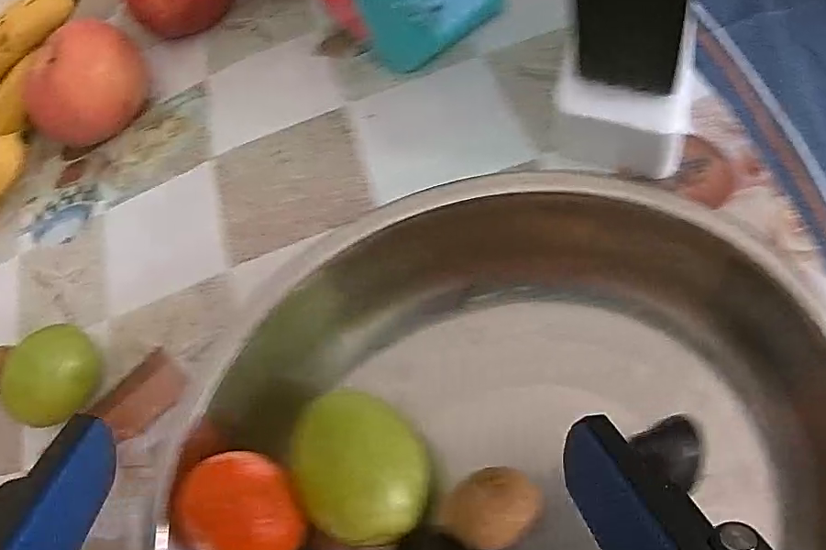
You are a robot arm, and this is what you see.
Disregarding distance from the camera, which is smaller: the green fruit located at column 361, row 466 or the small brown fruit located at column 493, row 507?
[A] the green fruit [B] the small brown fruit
[B]
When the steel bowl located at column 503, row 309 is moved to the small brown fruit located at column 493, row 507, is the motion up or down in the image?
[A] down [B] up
[A]
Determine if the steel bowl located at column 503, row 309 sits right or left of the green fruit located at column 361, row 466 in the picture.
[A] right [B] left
[A]
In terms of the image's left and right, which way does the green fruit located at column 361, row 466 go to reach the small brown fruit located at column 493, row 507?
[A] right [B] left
[A]
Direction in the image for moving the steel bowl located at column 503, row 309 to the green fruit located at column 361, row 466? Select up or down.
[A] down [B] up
[A]
